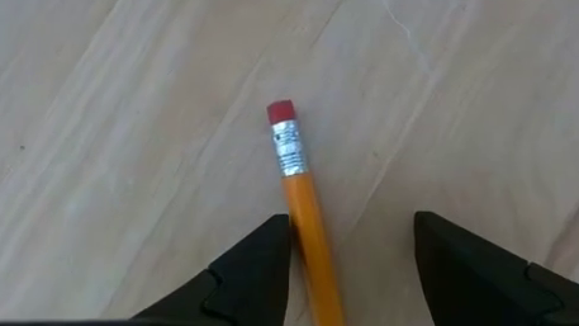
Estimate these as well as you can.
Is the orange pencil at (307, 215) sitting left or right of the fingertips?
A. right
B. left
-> B
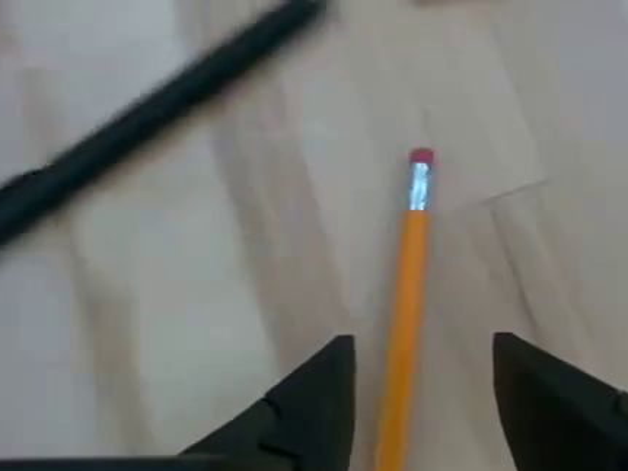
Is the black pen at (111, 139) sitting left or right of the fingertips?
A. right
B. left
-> B
